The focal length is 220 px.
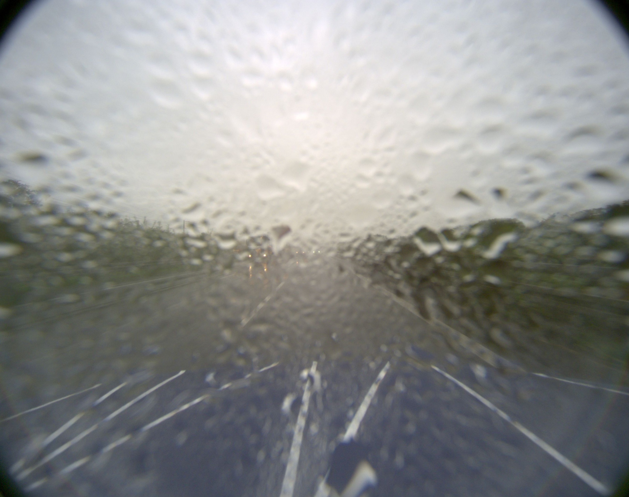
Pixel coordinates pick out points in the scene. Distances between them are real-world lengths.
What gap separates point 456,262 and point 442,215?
1589mm

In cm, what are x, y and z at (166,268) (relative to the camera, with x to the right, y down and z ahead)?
(-1253, 143, 1852)

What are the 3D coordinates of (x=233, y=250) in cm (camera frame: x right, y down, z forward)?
(-1670, -18, 4470)

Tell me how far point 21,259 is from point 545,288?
77.0 ft

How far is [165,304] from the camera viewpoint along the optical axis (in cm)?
688

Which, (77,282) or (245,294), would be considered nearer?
(245,294)

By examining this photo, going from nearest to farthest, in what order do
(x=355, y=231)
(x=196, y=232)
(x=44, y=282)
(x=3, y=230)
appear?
1. (x=355, y=231)
2. (x=44, y=282)
3. (x=3, y=230)
4. (x=196, y=232)

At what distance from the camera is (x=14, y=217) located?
47.1 ft

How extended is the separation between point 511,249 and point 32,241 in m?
25.8

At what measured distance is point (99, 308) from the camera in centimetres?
636

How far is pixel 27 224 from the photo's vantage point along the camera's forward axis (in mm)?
15555

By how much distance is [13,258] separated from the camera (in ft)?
40.8

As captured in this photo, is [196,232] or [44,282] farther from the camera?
[196,232]

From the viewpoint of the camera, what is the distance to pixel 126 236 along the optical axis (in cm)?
2140

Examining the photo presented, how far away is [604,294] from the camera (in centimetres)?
432

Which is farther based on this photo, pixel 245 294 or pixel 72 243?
pixel 72 243

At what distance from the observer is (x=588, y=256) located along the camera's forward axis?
20.0 feet

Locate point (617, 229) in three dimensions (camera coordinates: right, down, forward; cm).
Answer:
(3123, -226, 2287)

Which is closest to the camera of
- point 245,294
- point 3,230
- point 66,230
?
point 245,294

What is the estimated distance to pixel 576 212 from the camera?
2667 cm

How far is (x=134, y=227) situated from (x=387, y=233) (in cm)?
3071

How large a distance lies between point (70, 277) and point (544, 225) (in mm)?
48877

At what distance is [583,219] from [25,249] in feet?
169
